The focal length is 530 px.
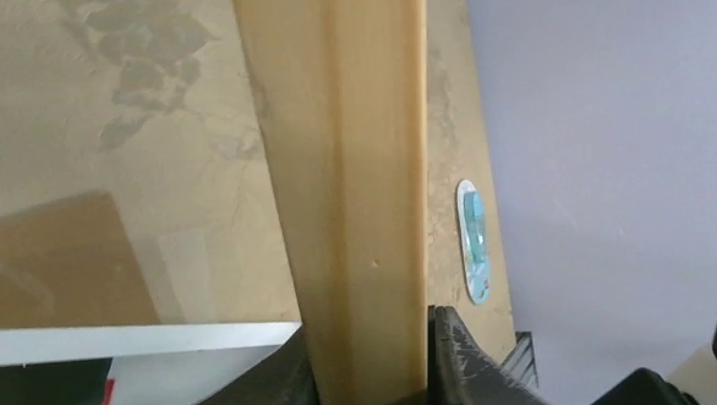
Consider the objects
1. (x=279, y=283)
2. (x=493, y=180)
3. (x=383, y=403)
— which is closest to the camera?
(x=383, y=403)

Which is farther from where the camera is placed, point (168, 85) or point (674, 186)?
point (674, 186)

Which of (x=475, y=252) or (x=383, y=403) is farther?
(x=475, y=252)

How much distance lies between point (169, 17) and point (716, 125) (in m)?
0.646

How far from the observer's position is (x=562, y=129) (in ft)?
2.456

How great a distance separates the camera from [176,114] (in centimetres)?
35.3

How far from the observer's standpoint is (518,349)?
803mm

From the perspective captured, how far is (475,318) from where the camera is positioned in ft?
2.256

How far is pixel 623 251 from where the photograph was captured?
0.726m

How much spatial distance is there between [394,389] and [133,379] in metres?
0.257

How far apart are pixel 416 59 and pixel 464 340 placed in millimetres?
63

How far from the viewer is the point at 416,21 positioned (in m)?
0.068

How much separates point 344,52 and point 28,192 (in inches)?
10.37

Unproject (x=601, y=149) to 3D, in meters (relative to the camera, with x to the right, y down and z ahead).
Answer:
(0.348, -0.076, 0.721)

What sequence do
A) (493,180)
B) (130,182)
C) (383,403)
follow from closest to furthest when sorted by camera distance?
(383,403)
(130,182)
(493,180)

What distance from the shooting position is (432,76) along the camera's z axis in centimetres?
65.4

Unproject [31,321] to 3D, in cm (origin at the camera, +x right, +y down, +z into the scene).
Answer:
(-15.7, 5.8, 27.0)

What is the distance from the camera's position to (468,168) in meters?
0.712

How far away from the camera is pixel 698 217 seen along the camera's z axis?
2.172ft

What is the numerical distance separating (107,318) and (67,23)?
0.160m

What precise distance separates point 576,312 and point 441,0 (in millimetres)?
502

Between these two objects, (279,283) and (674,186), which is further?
(674,186)

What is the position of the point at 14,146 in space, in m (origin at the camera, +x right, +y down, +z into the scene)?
(-0.166, -0.027, 0.276)
